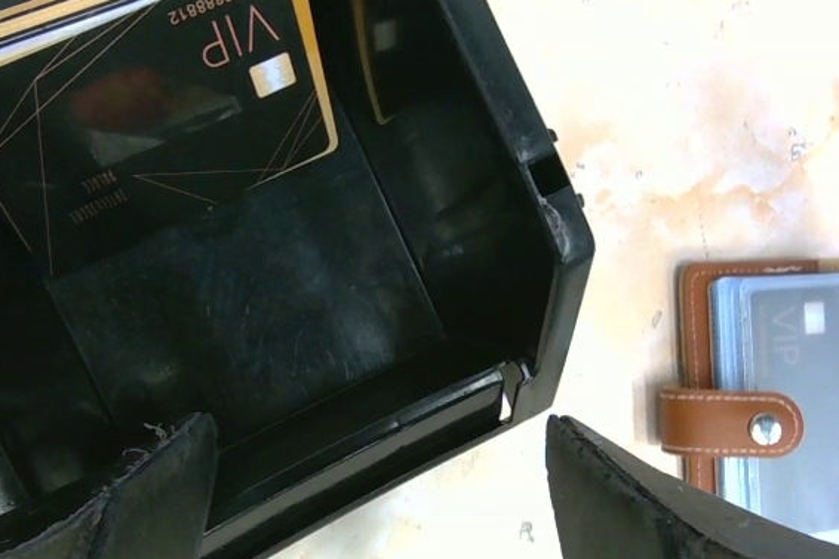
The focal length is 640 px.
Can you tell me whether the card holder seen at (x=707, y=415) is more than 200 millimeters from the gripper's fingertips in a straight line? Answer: no
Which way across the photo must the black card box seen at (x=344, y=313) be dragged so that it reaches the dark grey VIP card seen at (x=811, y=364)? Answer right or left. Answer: right
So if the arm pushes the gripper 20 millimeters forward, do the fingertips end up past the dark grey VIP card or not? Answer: no
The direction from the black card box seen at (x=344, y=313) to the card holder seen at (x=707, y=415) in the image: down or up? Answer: down
